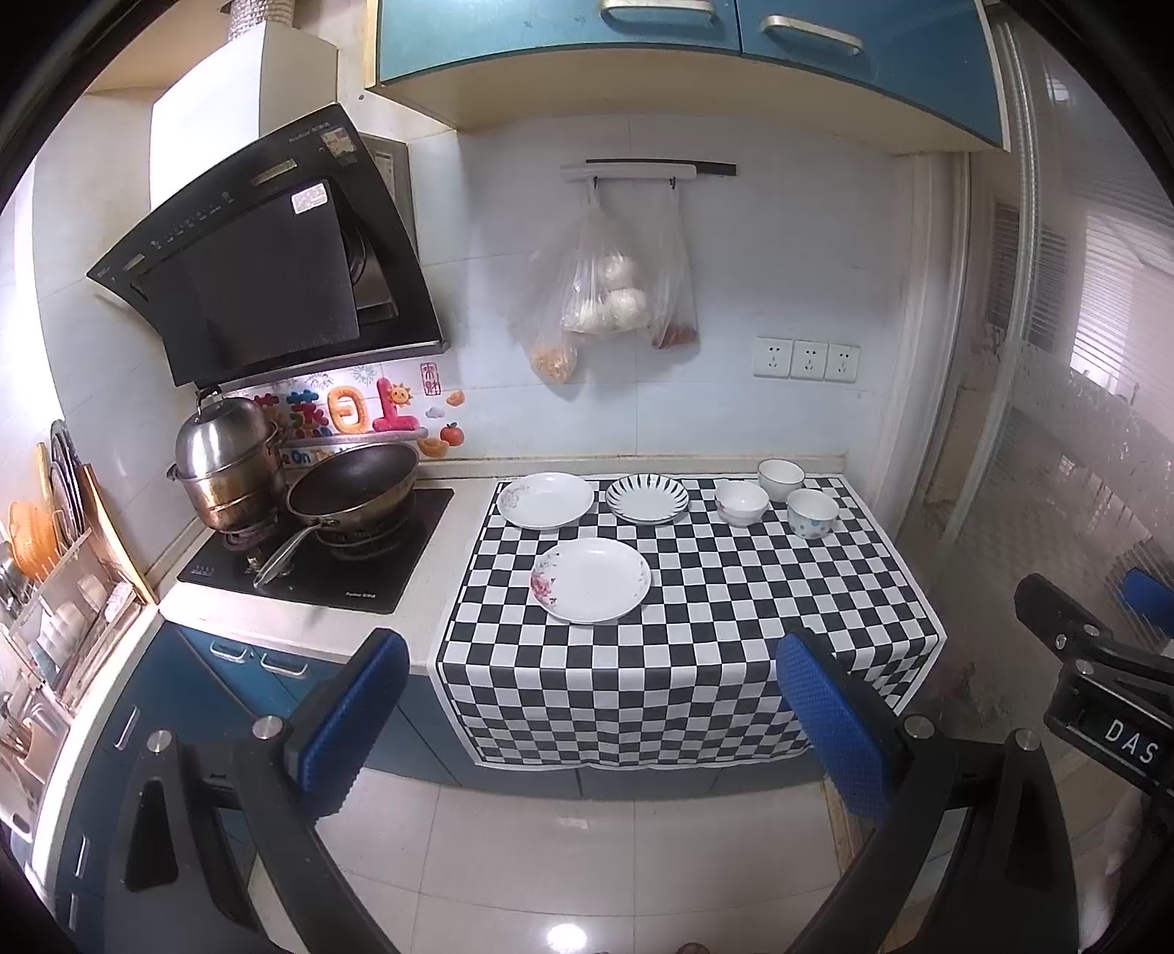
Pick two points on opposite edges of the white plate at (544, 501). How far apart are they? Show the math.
Physical span: about 21.9 cm
Edge pixels: (496, 501), (593, 501)
Span in pixels = 593 - 496 = 97 px
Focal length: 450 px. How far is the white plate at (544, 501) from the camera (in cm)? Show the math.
Distance = focal length * physical span / span in pixels = 450 * 21.9 / 97 = 101.6 cm
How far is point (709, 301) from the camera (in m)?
0.853
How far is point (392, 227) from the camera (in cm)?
62.4
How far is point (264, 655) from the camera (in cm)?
68.8
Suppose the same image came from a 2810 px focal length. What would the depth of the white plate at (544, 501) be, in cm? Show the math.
Distance = focal length * physical span / span in pixels = 2810 * 21.9 / 97 = 634.4 cm
